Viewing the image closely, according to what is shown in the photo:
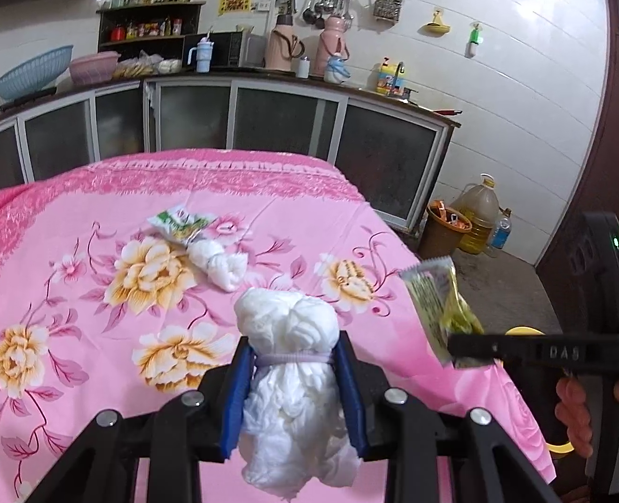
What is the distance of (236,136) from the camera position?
1451mm

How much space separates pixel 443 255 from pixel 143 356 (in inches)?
59.65

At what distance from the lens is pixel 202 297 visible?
12.19 inches

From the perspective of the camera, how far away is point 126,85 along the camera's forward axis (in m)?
1.293

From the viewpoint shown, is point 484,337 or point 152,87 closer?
point 484,337

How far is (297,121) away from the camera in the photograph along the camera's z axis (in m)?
1.325

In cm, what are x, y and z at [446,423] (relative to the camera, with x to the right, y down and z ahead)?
(4.1, 4.9, 6.6)

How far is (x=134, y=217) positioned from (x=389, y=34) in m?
1.792

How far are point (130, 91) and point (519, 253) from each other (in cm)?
292.4

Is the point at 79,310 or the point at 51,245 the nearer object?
the point at 79,310

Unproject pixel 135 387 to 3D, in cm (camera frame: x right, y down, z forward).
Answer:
(-15.3, 11.8, 20.0)

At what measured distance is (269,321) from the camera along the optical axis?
0.346 feet

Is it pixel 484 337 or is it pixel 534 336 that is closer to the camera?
pixel 534 336

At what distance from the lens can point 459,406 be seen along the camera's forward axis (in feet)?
0.780

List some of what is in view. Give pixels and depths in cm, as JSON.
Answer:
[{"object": "crumpled white tissue wad", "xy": [292, 376], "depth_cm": 9.1}, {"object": "pink floral tablecloth", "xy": [113, 214], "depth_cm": 40.4}, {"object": "torn green-and-white packet", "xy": [179, 226], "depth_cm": 36.7}]

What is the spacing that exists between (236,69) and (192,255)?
1.553m

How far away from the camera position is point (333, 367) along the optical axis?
0.099 metres

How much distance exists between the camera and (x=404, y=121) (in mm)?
1177
